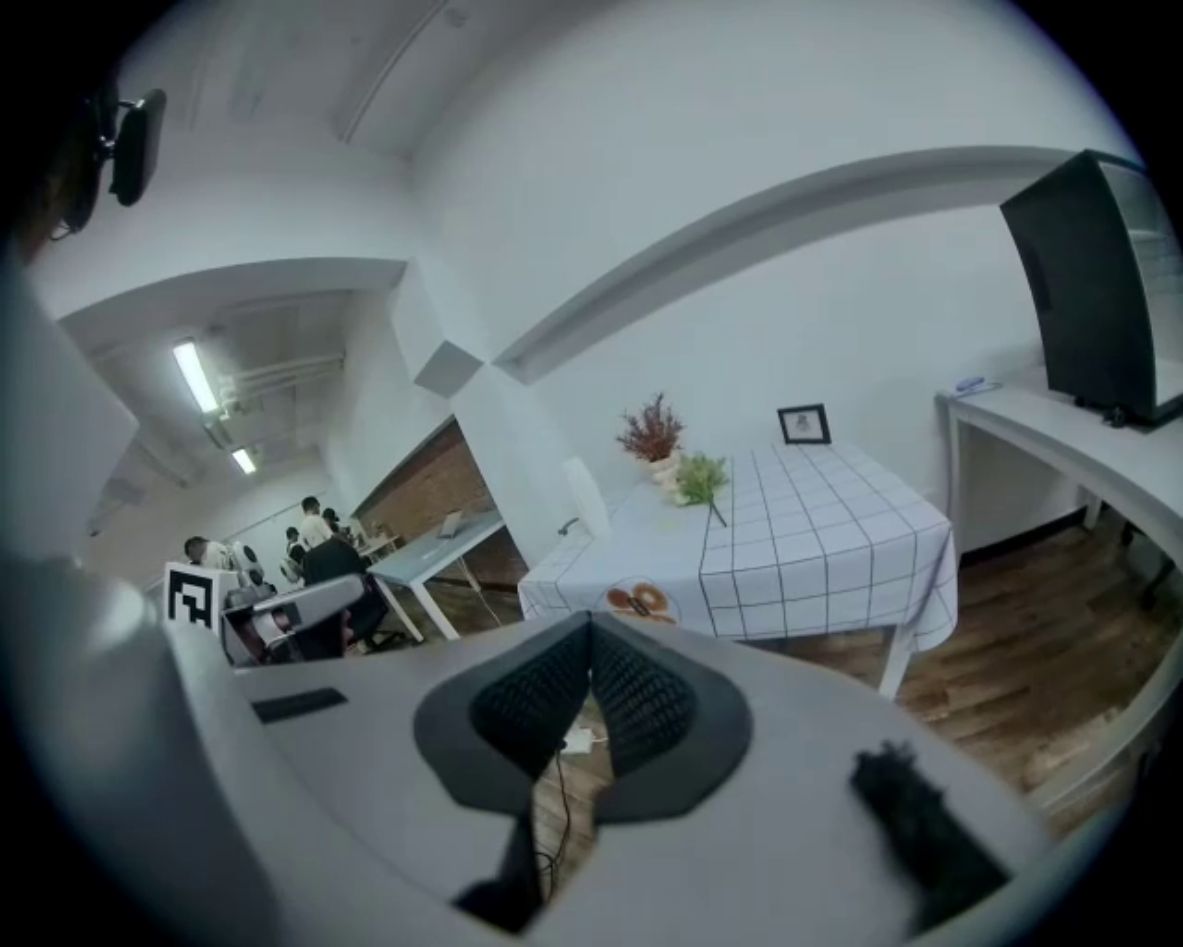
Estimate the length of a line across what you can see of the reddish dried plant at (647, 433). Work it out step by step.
Actual size ≈ 20.0 cm
Edges: (626, 449), (676, 414)
Size in pixels = √((676 − 626)² + (449 − 414)²) = 61 px
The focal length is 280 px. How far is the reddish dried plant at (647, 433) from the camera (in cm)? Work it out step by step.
Distance from the camera = focal length × actual size / size in pixels = 280 × 20.0 / 61 = 91.8 cm
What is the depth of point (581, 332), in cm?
110.0
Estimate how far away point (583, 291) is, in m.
0.89
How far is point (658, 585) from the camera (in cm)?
45.0
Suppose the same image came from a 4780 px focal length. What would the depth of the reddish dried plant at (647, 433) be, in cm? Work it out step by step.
Distance from the camera = focal length × actual size / size in pixels = 4780 × 20.0 / 61 = 1567.2 cm
